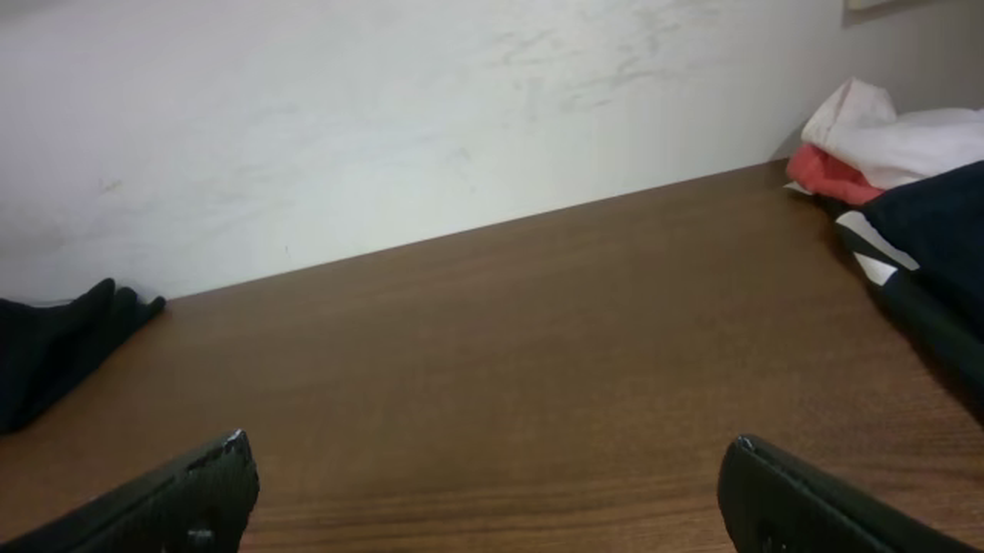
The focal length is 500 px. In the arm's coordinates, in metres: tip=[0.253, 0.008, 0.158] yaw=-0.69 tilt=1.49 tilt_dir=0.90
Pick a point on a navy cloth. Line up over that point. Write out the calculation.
Navy cloth: pixel (927, 214)
Where the gripper would land: below the image
Offset right in the image ~ 0.278 m
Offset up in the image ~ 0.254 m
Image right, in the arm's axes = (cos(yaw), sin(yaw)) = (cos(-0.69), sin(-0.69)) = (0.771, -0.637)
Image up, in the arm's axes = (-sin(yaw), cos(yaw)) = (0.637, 0.771)
Move = offset right * image right + offset up * image up = 0.278 * (0.771, -0.637) + 0.254 * (0.637, 0.771) = (0.376, 0.019) m
Goal = tip + move = (0.253, 0.008) + (0.376, 0.019) = (0.629, 0.027) m
Length of the move = sqrt(0.376**2 + 0.019**2) = 0.376 m
Lined up before the move (within 0.02 m)? 0.376 >= 0.02, so no
